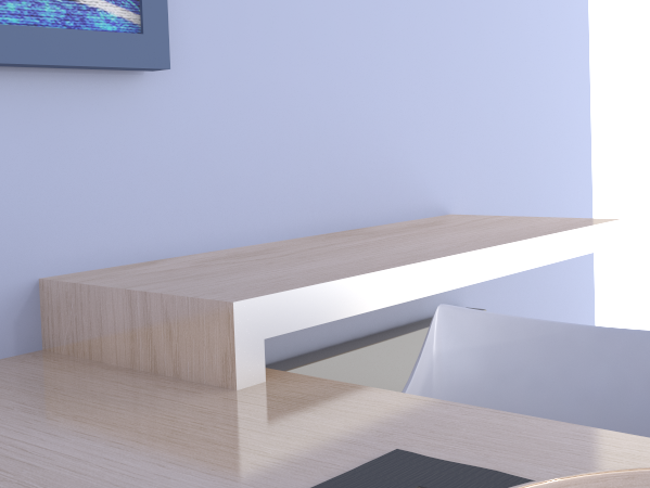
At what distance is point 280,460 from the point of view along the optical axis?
1.04 metres

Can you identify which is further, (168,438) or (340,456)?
(168,438)

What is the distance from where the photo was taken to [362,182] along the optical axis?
2.29 m

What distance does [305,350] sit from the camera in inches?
84.8

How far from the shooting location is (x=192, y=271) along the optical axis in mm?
1629

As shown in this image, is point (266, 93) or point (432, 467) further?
point (266, 93)

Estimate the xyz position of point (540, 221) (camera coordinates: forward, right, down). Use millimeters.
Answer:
(2310, 506, -54)

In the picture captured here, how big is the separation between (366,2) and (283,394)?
1.25 m

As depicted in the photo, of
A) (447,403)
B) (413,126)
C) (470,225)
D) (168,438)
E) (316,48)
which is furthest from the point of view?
(413,126)

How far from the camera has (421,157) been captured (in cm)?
248

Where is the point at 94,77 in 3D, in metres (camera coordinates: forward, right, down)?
(1.67, -0.41, -0.29)

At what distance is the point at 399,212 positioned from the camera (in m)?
2.42

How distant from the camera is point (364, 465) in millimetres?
1007

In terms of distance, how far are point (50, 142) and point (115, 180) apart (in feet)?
0.51

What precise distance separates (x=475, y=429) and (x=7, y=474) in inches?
20.6

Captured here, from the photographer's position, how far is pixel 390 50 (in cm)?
236

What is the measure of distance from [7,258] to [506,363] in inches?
31.9

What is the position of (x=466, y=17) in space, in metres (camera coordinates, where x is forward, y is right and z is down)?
(2.62, 0.38, -0.62)

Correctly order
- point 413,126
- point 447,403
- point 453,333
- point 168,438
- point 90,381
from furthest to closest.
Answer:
point 413,126 > point 453,333 > point 90,381 > point 447,403 > point 168,438

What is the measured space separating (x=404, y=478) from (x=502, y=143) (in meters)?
1.96

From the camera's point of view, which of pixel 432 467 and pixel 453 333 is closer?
pixel 432 467

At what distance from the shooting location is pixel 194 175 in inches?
73.6

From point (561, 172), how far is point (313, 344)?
128 cm
